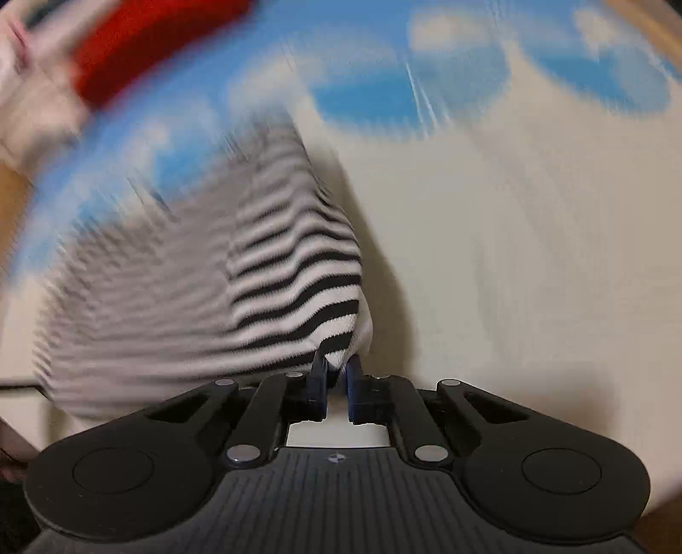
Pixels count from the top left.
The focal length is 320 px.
- For my depth test, please say which of the surface at [401, 108] and the surface at [464, 217] is the farther object. Answer in a sentence.
- The farther one is the surface at [401, 108].
- Distance of the surface at [547, 359] relative to the surface at [391, 339]? Tell me briefly.
- 114 mm or so.
- What is the depth value of the surface at [464, 427]? Tell me briefly.
- About 67 mm from the camera.
- Camera distance of the surface at [364, 227]? Tell me briefly.
- Around 262 mm.
